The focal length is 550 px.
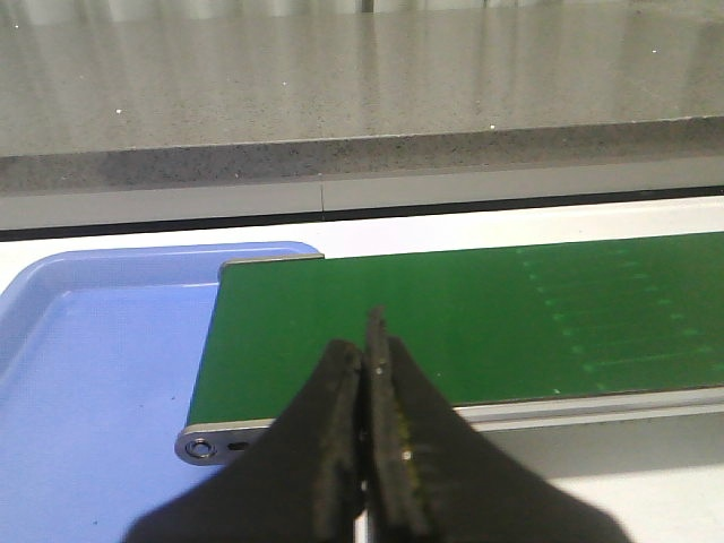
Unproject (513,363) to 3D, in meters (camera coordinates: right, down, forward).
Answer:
(0.087, 0.068, 0.323)

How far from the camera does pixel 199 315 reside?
467 mm

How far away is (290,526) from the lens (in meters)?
0.061

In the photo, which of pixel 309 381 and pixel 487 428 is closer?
pixel 309 381

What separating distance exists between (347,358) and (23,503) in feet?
1.063

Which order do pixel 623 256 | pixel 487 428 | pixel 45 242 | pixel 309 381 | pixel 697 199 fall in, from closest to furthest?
1. pixel 309 381
2. pixel 487 428
3. pixel 623 256
4. pixel 45 242
5. pixel 697 199

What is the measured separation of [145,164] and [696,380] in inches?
19.16

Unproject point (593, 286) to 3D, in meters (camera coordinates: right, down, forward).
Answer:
(0.157, 0.028, 0.380)

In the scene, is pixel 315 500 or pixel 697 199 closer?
pixel 315 500

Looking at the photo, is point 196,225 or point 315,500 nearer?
point 315,500

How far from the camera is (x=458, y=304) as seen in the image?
0.370 m

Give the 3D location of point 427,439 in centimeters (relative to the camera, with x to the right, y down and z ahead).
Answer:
(0.9, 2.7, 7.7)

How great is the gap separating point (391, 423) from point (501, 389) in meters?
0.241

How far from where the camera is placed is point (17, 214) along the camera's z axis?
22.29 inches

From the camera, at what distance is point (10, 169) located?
1.762ft

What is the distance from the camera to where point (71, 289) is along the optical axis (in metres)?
0.494

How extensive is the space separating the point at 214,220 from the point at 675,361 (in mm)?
442

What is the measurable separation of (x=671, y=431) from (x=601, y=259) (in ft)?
0.399

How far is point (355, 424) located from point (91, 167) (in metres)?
0.531

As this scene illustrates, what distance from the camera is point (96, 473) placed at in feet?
1.125

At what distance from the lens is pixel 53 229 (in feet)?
1.898

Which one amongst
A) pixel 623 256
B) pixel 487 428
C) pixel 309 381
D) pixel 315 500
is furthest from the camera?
pixel 623 256

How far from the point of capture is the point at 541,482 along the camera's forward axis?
0.223 feet
